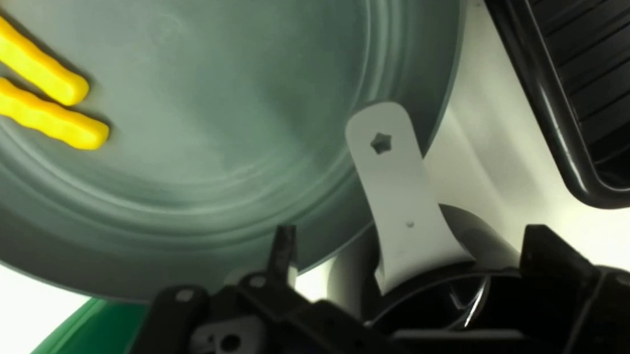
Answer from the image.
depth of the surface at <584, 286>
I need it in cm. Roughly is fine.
Depth: 12 cm.
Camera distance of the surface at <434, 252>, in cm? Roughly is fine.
17 cm or so.
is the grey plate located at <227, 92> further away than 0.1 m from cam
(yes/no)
Yes.
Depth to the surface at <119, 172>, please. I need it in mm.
Its depth is about 219 mm.
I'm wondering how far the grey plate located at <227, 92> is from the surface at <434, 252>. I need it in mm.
Straight line: 123 mm.
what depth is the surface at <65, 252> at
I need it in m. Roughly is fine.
Approximately 0.21 m.
